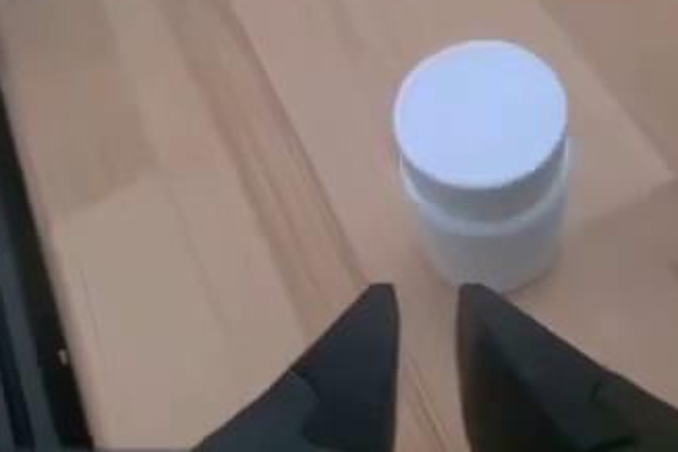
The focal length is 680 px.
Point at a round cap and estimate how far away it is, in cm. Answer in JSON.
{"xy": [482, 98], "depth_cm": 13.9}
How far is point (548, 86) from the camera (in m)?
0.137
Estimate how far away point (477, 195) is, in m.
0.135
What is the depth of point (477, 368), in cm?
9.3
